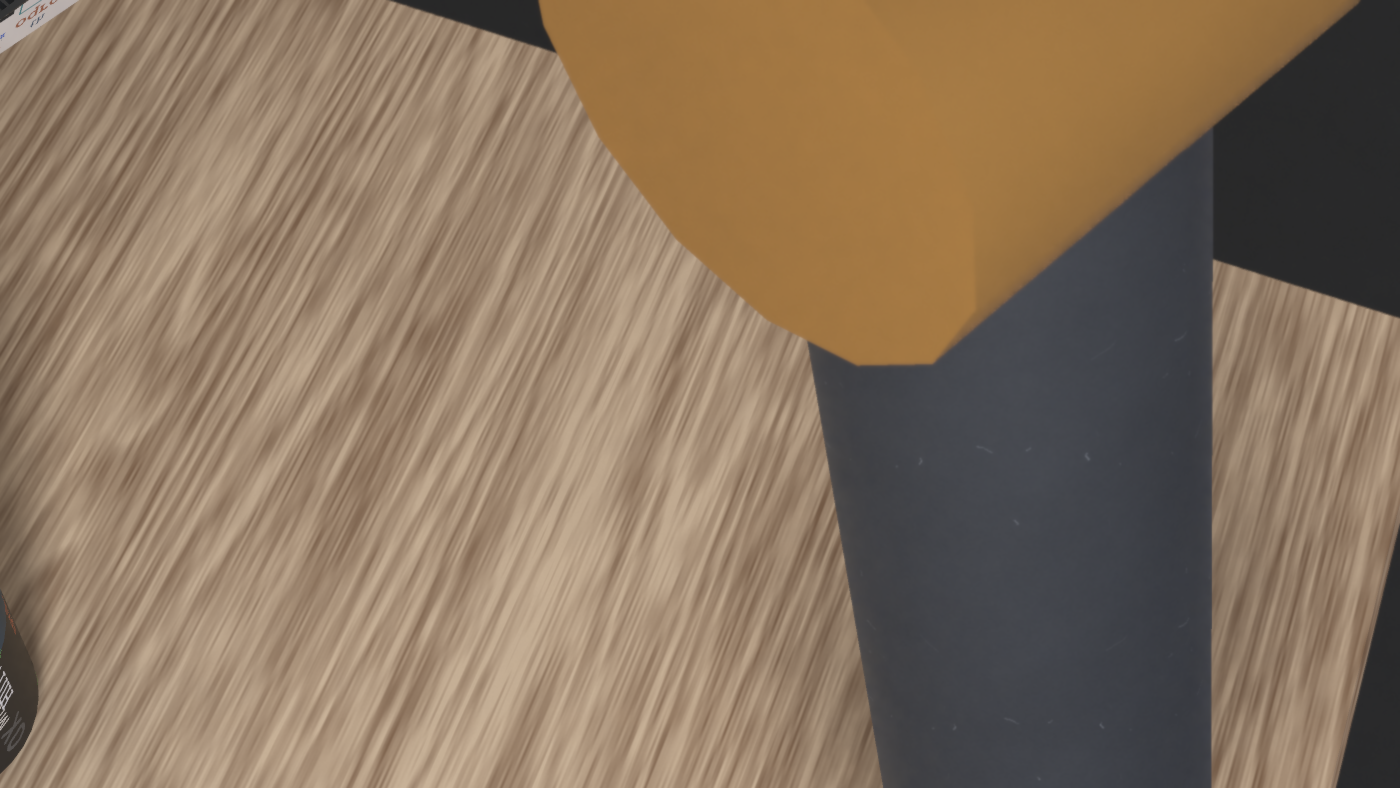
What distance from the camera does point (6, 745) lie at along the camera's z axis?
77.7cm

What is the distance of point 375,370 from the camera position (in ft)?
2.86

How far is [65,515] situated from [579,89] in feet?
1.63

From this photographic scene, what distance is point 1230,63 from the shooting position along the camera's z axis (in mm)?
354

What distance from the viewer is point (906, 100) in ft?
1.05

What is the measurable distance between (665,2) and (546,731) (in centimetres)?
48.5

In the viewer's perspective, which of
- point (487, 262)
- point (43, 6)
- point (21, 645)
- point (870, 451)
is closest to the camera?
point (870, 451)

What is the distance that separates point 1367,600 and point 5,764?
1.466ft

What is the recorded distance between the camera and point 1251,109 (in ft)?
6.95

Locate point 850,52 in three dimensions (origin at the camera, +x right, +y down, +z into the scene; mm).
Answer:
(19, -44, 323)

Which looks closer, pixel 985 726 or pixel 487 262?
pixel 985 726

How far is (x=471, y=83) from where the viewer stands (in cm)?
93.8

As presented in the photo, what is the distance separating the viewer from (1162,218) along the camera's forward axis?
38.3 centimetres

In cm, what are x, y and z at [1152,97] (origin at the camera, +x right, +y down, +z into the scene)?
(6.2, -4.0, 34.3)

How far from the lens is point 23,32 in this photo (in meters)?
0.85

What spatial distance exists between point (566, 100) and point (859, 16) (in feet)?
2.06

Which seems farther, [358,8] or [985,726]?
[358,8]

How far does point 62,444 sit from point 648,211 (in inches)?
8.76

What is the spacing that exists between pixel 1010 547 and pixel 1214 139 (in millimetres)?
1734

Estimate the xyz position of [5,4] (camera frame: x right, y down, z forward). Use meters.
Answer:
(-0.215, -0.120, 0.777)

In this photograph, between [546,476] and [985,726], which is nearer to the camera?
[985,726]

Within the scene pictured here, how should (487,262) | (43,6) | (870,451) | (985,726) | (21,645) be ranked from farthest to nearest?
1. (487,262)
2. (43,6)
3. (21,645)
4. (985,726)
5. (870,451)

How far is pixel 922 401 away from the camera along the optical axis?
40.3 centimetres
